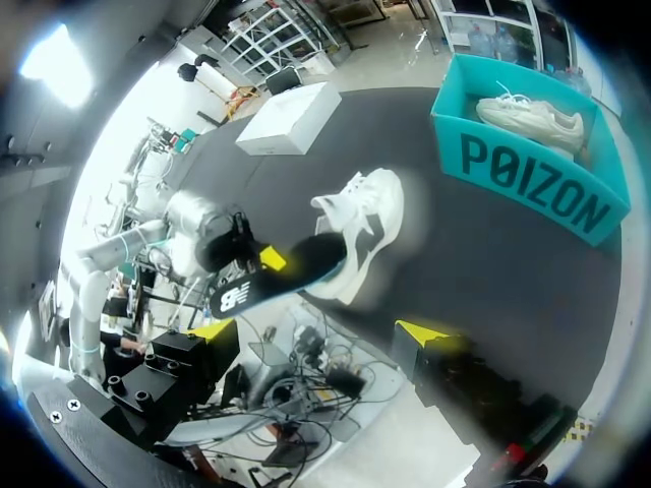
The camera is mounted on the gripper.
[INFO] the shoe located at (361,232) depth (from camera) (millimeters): 360
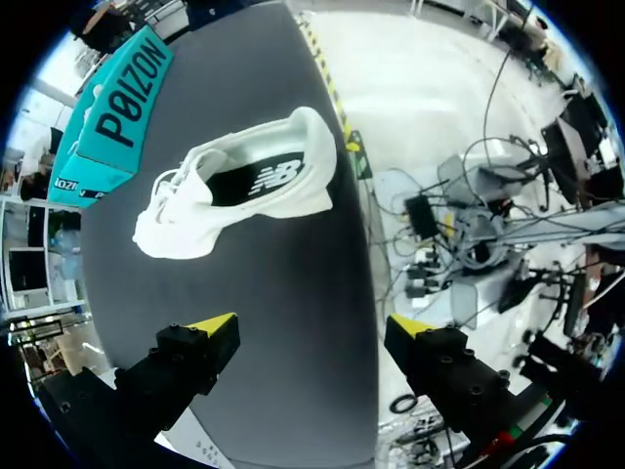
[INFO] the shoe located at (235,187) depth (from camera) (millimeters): 214
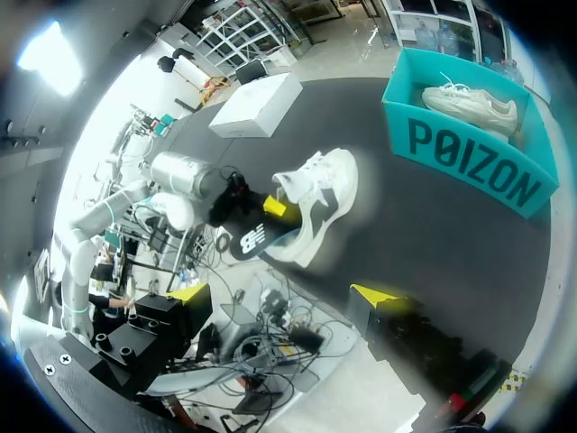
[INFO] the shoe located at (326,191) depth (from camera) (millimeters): 364
